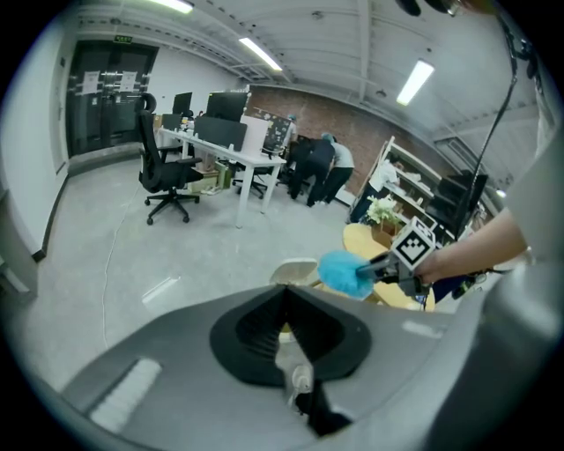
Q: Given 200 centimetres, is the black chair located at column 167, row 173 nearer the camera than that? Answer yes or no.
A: Yes
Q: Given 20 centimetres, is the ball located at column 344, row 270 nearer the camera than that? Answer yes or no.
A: No
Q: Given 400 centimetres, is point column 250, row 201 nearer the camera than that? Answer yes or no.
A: Yes
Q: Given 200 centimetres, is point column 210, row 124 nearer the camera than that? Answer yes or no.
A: Yes
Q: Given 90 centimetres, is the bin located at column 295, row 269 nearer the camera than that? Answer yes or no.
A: Yes
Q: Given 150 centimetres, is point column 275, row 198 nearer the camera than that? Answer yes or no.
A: No
